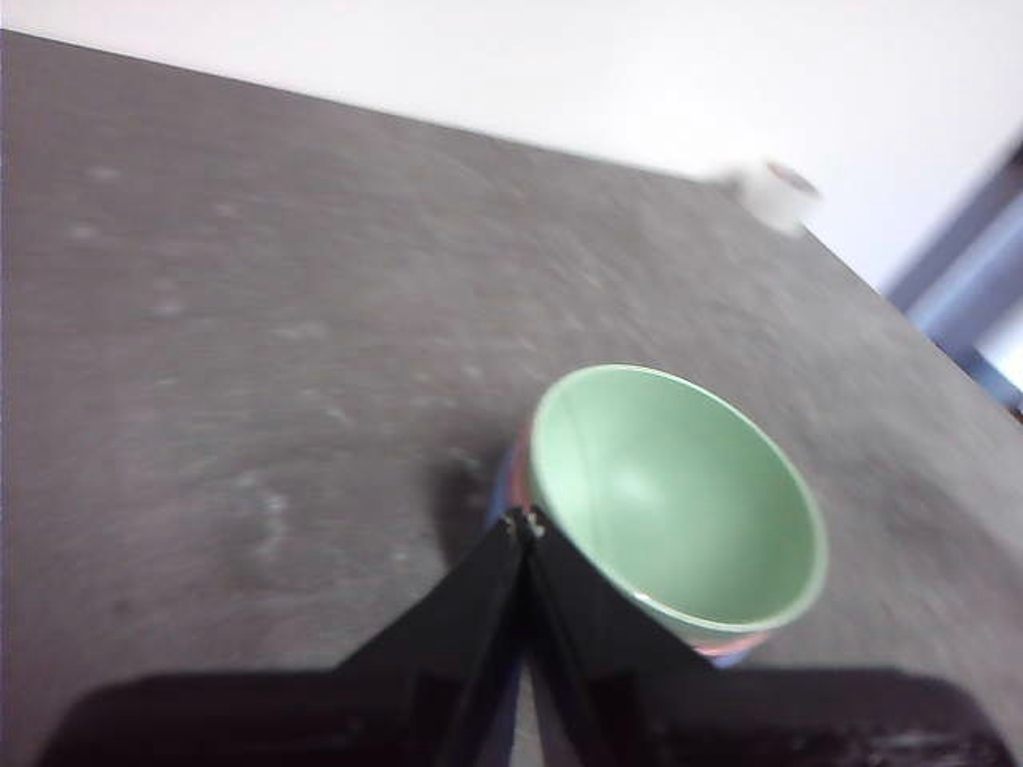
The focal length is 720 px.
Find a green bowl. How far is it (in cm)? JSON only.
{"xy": [680, 499], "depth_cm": 41.6}
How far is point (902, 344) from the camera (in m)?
0.931
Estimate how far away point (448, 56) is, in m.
0.775
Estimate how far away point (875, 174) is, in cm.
123.8
